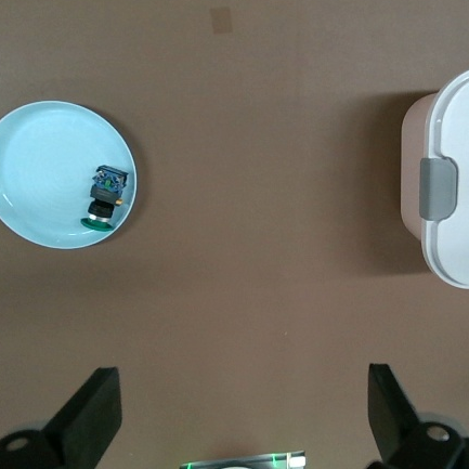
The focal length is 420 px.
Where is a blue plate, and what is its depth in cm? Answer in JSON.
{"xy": [42, 155], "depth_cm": 52.3}
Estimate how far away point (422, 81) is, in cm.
55.3
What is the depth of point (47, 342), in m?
0.58
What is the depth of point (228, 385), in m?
0.63
